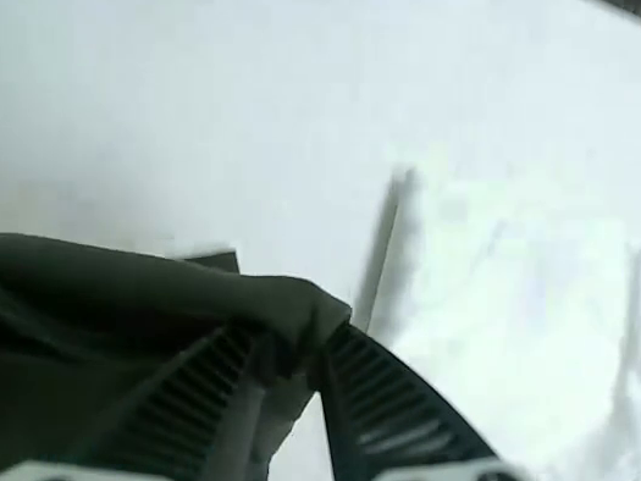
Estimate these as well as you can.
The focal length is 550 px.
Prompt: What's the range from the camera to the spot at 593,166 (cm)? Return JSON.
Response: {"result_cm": 32.0}

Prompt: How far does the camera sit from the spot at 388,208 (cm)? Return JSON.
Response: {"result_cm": 28.8}

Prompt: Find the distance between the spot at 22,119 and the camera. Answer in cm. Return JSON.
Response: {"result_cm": 26.3}

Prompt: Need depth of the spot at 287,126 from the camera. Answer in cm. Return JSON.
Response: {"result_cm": 28.7}

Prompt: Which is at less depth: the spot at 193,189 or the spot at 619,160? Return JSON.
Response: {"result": "spot at 193,189"}

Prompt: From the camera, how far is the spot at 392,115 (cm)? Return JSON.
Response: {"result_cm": 30.2}

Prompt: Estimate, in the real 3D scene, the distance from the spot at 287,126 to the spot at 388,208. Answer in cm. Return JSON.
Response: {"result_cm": 6.8}

